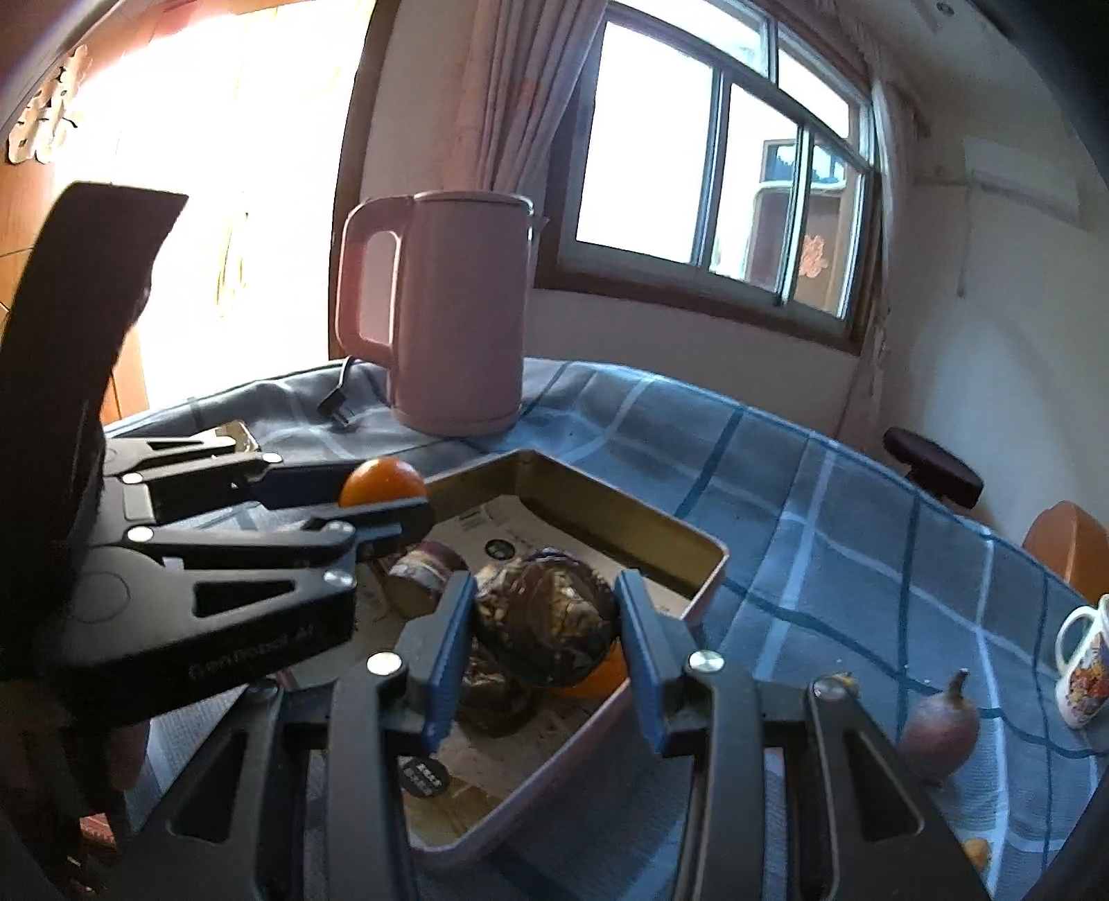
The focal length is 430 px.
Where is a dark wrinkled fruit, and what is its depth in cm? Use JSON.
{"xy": [545, 617], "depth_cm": 10.0}
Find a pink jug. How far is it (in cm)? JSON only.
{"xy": [452, 355], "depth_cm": 36.2}
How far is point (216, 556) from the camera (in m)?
0.081
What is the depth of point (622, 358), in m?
1.291
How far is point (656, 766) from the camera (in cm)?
13.8
